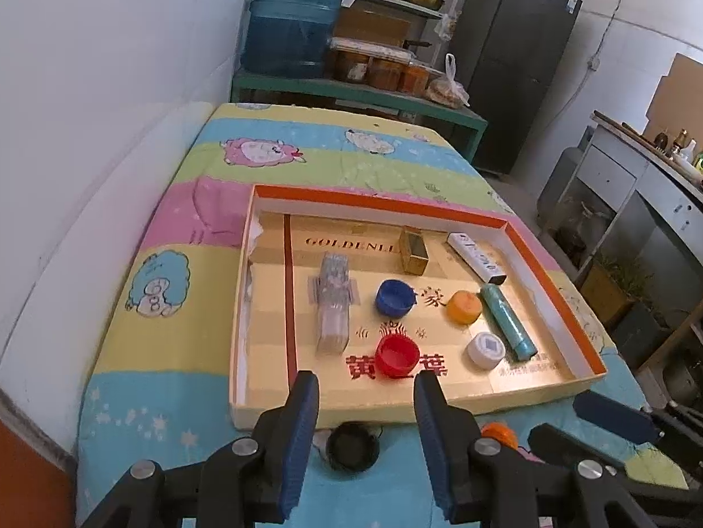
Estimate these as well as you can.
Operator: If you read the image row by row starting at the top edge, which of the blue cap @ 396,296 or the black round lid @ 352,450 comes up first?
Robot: The blue cap
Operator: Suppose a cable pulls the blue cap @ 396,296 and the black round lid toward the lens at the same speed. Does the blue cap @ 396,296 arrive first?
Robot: No
